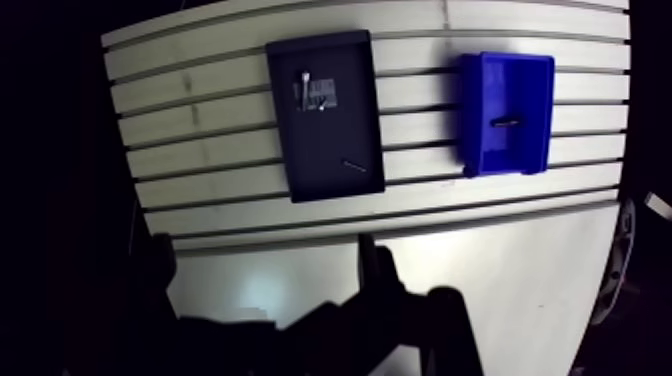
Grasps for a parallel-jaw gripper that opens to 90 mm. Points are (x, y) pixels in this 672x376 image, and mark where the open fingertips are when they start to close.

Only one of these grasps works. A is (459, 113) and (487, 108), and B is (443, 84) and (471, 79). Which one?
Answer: A

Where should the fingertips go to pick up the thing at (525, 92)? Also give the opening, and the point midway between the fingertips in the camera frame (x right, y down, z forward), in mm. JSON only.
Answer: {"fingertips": [[455, 109], [491, 107]], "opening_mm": 51, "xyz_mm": [176, -111, 444]}

